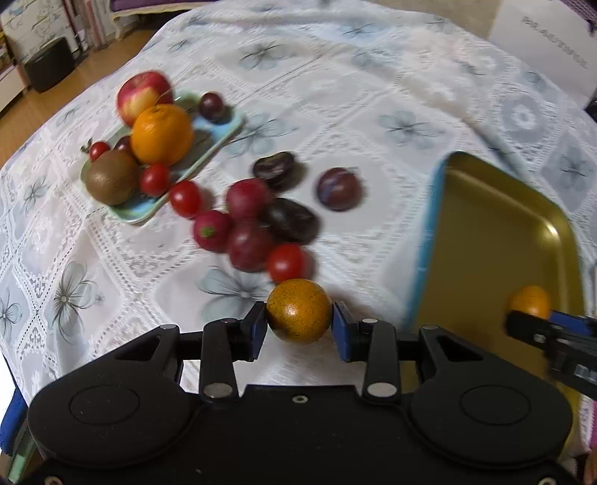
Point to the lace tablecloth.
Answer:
(336, 93)

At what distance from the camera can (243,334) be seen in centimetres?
10.4

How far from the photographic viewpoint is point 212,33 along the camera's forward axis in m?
0.48

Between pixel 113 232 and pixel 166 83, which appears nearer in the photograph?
pixel 113 232

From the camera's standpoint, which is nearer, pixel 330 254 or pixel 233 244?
pixel 233 244

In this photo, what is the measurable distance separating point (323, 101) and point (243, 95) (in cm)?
10.9

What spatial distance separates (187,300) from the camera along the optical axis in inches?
8.01

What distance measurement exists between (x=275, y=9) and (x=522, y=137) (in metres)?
0.59

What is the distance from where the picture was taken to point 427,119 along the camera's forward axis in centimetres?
32.5

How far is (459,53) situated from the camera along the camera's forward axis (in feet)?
1.26

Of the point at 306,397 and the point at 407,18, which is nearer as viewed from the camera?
the point at 306,397

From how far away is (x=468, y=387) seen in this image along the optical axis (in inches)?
2.13

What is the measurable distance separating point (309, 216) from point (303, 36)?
0.48 m

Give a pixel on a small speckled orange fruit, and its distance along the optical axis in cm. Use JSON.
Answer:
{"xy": [299, 310], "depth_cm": 13.9}

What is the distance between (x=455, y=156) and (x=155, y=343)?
1.007 feet

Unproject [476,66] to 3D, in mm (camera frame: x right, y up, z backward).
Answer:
(331, 337, -372)

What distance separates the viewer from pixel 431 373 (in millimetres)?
71

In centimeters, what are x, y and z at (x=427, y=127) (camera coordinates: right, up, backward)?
(16.3, 15.2, -31.5)

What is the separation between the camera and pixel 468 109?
1.020 feet
